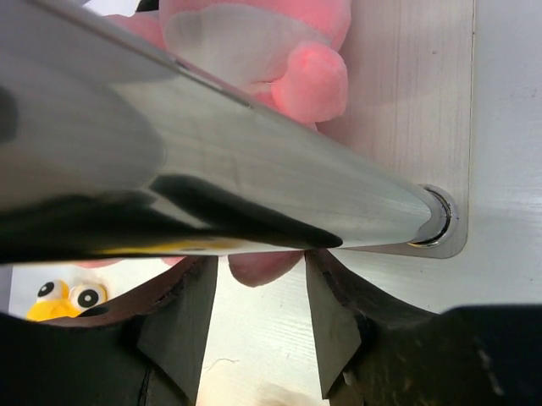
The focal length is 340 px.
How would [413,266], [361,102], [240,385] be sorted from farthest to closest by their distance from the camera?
[240,385], [361,102], [413,266]

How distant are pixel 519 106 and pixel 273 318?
230 mm

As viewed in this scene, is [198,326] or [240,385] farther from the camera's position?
[240,385]

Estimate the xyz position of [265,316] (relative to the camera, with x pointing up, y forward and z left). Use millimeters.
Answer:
(-97, 290, 6)

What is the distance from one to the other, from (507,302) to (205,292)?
0.572 ft

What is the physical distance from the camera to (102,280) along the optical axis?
0.452 meters

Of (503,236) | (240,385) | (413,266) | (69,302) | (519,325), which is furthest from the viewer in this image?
(69,302)

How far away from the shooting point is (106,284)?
44.7 cm

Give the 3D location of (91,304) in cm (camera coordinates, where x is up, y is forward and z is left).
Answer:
(-12.6, 42.2, 23.1)

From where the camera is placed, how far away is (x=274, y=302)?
28.5cm

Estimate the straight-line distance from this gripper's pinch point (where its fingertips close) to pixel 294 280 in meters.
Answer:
0.135

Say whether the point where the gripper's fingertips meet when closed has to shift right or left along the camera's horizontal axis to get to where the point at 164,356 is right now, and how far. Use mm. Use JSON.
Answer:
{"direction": "left", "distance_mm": 20}

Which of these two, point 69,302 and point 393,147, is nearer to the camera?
point 393,147

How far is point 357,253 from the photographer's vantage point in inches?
9.65

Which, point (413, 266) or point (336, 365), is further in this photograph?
point (413, 266)

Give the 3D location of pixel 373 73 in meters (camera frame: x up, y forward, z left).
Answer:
(0.098, 0.246, -0.075)

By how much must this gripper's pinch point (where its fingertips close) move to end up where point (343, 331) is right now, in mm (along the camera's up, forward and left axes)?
(-8, -77, -20)

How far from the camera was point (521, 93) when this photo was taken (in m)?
0.194

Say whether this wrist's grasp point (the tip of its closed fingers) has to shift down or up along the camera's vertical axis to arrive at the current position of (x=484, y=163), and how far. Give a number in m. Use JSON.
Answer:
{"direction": "up", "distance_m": 0.045}

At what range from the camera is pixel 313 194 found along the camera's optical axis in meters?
0.069

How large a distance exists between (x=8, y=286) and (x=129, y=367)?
2.657ft

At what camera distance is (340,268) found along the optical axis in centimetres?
10.5

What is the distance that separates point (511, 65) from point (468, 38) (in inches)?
1.25

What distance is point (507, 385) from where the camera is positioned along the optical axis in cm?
2.9

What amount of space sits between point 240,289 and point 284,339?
0.198 feet

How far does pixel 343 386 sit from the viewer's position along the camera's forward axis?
75 millimetres

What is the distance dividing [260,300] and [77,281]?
1.133 ft
